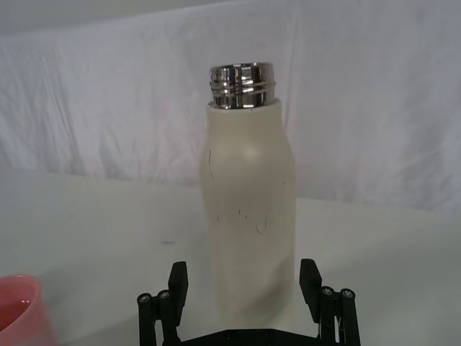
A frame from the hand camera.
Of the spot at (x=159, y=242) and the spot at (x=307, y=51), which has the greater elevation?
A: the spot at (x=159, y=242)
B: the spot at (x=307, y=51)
B

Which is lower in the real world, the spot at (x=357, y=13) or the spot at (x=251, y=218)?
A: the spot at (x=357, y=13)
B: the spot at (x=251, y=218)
B

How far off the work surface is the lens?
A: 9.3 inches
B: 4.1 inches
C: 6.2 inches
A

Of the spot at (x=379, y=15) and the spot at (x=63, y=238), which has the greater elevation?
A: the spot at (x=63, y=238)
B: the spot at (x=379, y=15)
B

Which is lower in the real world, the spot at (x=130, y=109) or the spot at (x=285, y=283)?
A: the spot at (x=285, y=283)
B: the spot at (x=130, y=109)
A

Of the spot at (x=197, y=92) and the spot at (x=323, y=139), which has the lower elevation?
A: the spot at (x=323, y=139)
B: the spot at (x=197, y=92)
A

